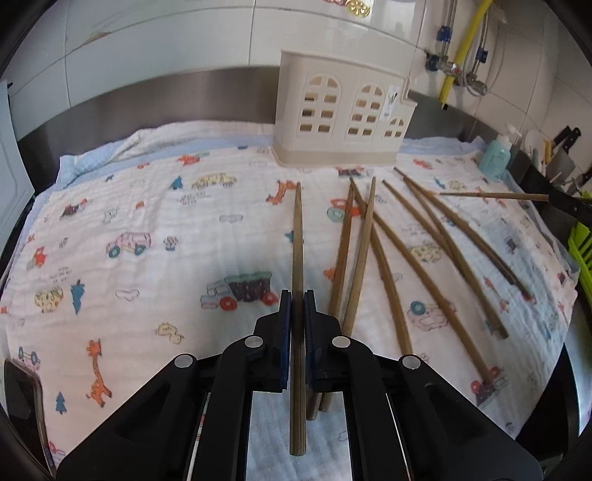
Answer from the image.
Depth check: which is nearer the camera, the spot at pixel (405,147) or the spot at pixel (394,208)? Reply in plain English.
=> Of the spot at pixel (394,208) and the spot at pixel (405,147), the one nearer the lens is the spot at pixel (394,208).
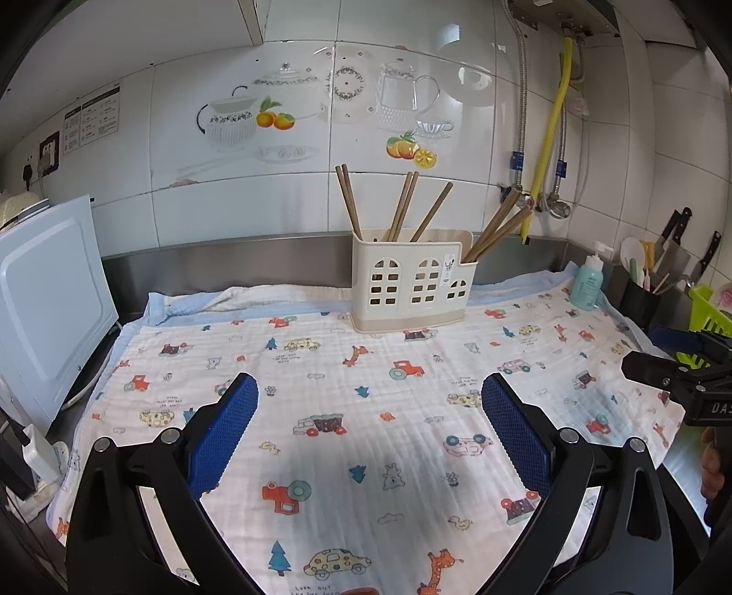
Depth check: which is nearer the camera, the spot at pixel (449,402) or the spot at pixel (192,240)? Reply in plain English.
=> Of the spot at pixel (192,240) and the spot at pixel (449,402), the one nearer the lens is the spot at pixel (449,402).
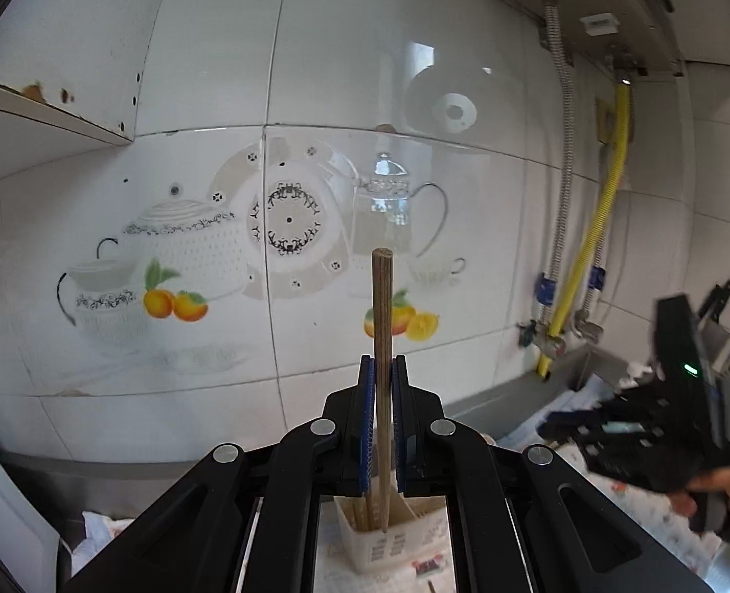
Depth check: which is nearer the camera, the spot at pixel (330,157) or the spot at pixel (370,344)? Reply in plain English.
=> Of the spot at pixel (370,344) and the spot at pixel (330,157), the one nearer the lens is the spot at pixel (330,157).
